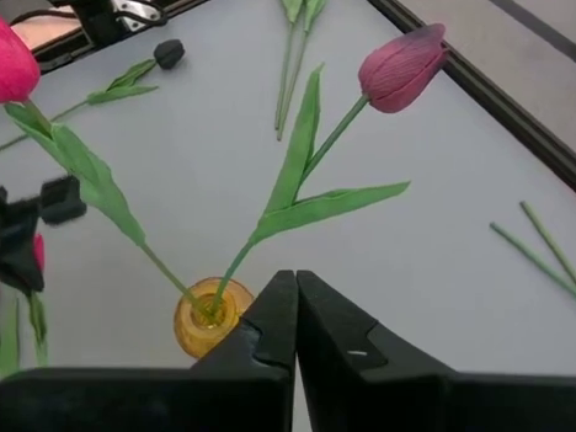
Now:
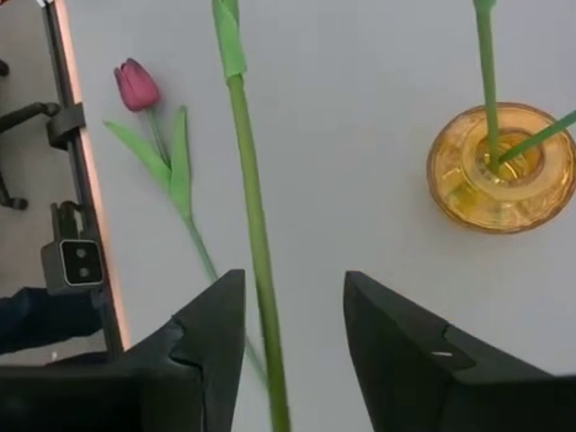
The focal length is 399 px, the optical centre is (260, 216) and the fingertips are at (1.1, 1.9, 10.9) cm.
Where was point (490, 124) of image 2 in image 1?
[191, 300]
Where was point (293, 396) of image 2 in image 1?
out of view
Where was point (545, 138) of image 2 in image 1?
[221, 294]
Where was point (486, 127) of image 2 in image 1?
[190, 303]
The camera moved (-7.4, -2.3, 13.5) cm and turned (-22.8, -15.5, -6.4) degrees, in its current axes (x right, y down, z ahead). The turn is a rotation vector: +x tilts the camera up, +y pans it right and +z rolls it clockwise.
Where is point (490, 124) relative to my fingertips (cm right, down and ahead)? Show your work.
Same point in image 1: (191, 300)
Lens distortion: small
Corrected for the turn = (191, 300) rotated by (22.8, 15.5, 6.4) degrees = (301, 136)
Parallax in x = 301 - 490 = -189 px
Pixels from centre = 301 - 260 = 41 px
Depth = (focal length * move right - pixels from centre * move ahead) / parallax = (399 * (-7.4) - 41 * 13.5) / (-189) = (-2952.6 - 553.5) / (-189) = -3506.1 / (-189) = 18.6 cm
Right of the camera = (x - centre x) * depth / focal length = (490 - 260) * 18.6 / 399 = 10.7 cm
Down from the camera = (y - centre y) * depth / focal length = (124 - 216) * 18.6 / 399 = -4.3 cm
From the fingertips = (right, down, depth) - fingertips = (10.7, -4.3, 18.6) - (1.1, 1.9, 10.9) = (9.6, -6.2, 7.7) cm
Between the fingers? no
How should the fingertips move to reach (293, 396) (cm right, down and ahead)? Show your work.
Same point in image 1: out of view, so can't triangulate
Depth by eye: about 31.6 cm
Right of the camera: about 2.7 cm
Down from the camera: about 14.4 cm
From the fingertips = (right, down, depth) - fingertips = (2.7, 14.4, 31.6) - (1.1, 1.9, 10.9) = (1.6, 12.5, 20.7) cm
Between the fingers? no
